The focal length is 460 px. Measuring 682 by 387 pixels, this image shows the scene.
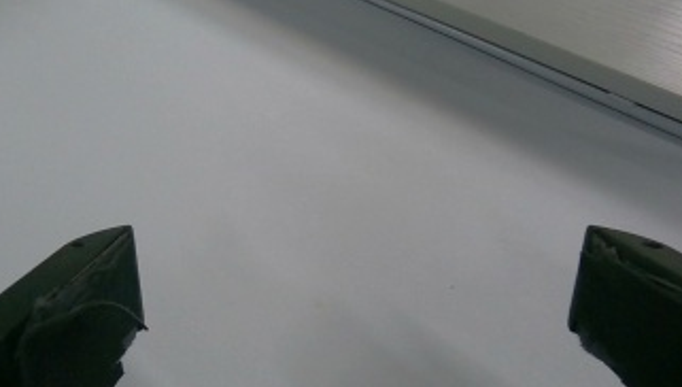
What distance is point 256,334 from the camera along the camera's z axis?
0.136m

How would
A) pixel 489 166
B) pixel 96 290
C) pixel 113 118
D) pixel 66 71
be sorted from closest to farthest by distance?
pixel 96 290 → pixel 489 166 → pixel 113 118 → pixel 66 71

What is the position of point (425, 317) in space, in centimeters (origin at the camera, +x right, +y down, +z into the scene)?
(2.5, 3.8, 13.9)

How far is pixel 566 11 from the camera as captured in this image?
0.204m

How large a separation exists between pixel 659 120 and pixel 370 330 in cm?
13.6

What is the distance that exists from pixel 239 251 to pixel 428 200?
68mm

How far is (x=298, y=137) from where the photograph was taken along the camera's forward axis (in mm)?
184

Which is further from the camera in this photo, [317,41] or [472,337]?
[317,41]

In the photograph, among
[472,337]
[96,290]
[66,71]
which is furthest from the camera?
[66,71]

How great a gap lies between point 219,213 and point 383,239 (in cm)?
5.8

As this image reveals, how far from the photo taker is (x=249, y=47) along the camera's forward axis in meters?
0.219

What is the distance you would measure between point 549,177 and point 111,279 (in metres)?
0.149

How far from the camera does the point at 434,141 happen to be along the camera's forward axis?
0.182 m

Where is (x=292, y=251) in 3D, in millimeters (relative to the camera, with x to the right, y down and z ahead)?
(-17, 20, 153)

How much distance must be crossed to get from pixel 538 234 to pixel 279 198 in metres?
0.089

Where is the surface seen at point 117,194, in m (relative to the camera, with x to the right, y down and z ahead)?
(-0.084, 0.000, 0.169)

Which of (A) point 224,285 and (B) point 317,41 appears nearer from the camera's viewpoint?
(A) point 224,285

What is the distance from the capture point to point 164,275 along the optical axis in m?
0.148

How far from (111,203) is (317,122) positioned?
0.280ft

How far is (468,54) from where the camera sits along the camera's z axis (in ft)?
0.694

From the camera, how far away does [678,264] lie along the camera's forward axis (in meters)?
0.075

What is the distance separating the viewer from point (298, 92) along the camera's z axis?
200 millimetres

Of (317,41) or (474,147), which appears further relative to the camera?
(317,41)
